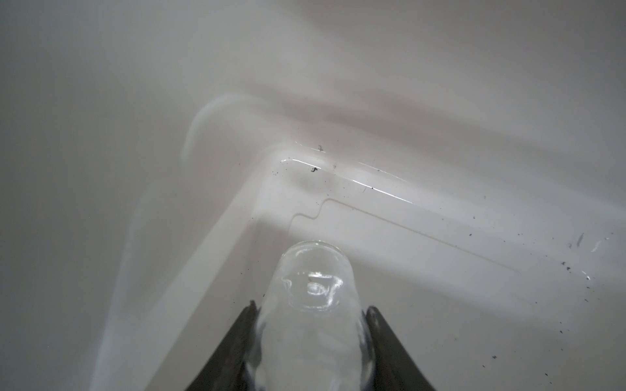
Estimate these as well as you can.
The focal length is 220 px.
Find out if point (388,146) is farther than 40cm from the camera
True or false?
false

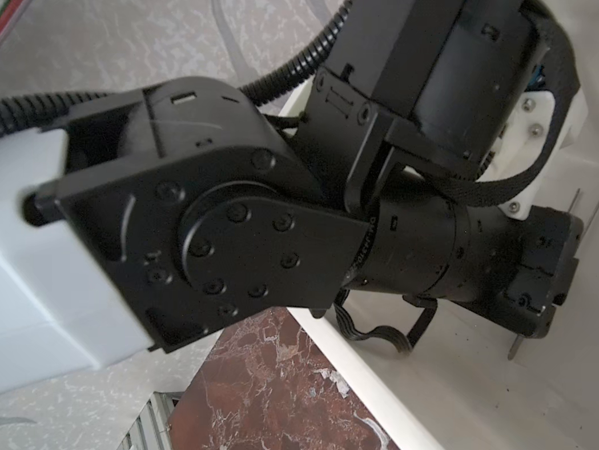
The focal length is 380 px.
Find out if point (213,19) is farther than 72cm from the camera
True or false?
false

